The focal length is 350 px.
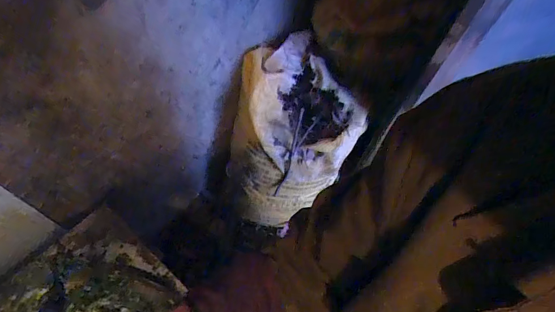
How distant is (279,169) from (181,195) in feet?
1.304

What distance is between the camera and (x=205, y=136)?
114.2 cm

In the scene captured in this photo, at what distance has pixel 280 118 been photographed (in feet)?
3.379

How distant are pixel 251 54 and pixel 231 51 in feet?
0.215

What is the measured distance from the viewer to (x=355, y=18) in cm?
99.2

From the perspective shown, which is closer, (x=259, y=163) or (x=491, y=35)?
(x=491, y=35)

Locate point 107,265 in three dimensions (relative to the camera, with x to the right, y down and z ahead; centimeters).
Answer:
(-33.9, 22.0, 69.0)

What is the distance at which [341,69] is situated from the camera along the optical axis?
3.579ft

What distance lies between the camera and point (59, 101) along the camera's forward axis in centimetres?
67.4

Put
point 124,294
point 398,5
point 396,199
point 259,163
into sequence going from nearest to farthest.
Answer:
1. point 396,199
2. point 124,294
3. point 398,5
4. point 259,163

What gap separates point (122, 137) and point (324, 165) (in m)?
0.563

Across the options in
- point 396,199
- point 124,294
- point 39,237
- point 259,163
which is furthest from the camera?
point 259,163

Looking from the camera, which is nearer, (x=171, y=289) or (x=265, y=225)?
(x=171, y=289)

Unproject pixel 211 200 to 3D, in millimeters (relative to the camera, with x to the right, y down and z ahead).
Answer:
(-246, 167, 1296)

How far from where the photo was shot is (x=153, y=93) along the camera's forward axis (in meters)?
0.868

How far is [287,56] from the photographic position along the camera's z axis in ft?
3.394

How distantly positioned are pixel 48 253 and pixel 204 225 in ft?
2.154

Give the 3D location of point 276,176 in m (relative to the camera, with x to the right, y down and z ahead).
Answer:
(-0.005, 0.065, 1.107)

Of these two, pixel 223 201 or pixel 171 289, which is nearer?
pixel 171 289

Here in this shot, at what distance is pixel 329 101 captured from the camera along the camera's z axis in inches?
41.20

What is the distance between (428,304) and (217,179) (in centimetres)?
108.2

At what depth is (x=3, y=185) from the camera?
0.676 meters

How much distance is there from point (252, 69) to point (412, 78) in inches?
19.69
